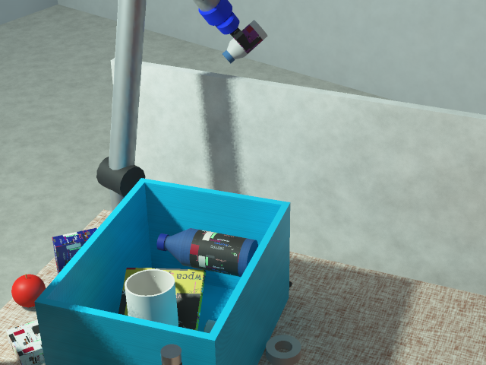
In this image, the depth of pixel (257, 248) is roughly 4.8 feet.
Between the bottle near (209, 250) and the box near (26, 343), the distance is 1.2 feet.
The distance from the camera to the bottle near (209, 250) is 4.9 feet.
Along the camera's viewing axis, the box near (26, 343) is 5.1 feet out.
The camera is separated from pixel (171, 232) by 5.6 feet.
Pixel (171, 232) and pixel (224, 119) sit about 1.0 feet from each other.
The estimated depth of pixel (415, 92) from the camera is 14.3 feet.
